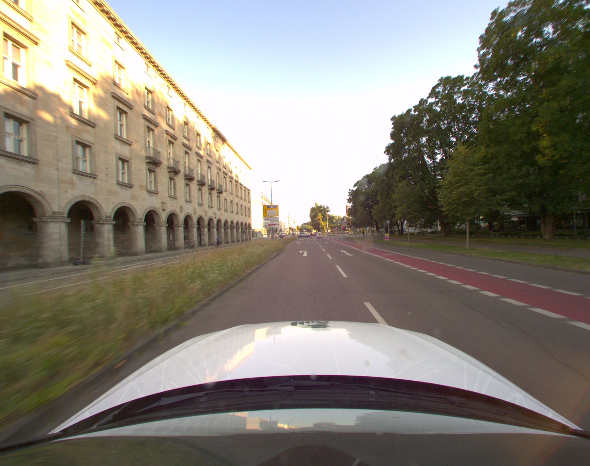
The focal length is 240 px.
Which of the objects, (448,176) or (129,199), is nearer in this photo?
(448,176)

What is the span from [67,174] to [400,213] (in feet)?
94.8

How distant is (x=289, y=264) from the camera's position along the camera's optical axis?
1123 centimetres

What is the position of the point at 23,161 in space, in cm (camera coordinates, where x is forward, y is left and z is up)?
(1418, 1527, 398)

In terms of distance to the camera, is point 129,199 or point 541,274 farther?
point 129,199

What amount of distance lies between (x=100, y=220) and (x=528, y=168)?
33979 millimetres

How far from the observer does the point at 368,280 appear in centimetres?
725

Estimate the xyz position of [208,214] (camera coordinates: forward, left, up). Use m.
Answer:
(38.61, 13.75, 2.88)

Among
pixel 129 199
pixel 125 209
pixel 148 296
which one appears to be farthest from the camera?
pixel 125 209

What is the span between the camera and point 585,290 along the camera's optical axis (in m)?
5.54

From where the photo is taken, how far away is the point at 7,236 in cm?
1626

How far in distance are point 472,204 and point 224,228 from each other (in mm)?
49151

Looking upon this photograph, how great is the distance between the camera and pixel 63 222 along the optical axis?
1622 cm

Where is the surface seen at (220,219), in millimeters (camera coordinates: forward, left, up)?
(44050, 13440, 2363)

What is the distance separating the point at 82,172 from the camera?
57.9ft

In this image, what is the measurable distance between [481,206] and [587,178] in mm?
5638

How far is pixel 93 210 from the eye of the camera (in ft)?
73.4

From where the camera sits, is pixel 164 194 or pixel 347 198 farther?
pixel 347 198

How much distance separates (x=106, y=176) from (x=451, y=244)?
30.6 m

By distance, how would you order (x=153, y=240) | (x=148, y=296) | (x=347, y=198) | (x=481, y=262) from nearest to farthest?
(x=148, y=296)
(x=481, y=262)
(x=153, y=240)
(x=347, y=198)

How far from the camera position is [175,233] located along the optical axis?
115 feet

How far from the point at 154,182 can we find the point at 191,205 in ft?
25.7

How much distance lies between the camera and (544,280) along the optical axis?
6.71 metres
